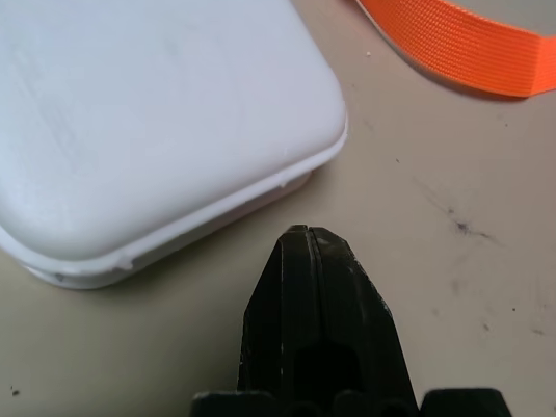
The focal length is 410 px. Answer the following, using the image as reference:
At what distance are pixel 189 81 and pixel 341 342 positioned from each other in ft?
0.21

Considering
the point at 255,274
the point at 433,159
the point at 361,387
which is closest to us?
the point at 361,387

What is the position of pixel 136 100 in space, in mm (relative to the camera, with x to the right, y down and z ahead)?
(-30, -23, 87)

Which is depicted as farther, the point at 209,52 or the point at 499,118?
the point at 499,118

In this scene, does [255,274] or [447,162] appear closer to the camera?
[255,274]

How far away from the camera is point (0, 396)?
80mm

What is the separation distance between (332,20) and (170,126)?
0.324 ft

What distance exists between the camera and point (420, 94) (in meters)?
0.17

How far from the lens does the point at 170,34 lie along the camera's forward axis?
0.09m

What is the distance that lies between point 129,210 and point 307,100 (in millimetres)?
52

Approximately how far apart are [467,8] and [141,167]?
18.4 cm

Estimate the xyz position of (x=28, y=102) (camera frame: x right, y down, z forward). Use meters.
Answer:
(-0.049, -0.021, 0.079)

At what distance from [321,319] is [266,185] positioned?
0.03 meters

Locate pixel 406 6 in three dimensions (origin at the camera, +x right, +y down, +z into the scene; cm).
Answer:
(5.1, -8.0, 16.3)

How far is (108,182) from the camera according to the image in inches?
3.15

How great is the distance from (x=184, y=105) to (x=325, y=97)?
37 mm

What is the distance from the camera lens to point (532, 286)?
15.9 centimetres

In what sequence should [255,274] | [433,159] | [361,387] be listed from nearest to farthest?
[361,387] < [255,274] < [433,159]

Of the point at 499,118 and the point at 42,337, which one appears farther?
the point at 499,118

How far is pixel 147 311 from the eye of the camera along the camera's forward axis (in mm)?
96

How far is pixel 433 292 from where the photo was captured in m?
0.14

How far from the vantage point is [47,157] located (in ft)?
0.25

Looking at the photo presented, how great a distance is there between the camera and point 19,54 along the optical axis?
8.1 centimetres
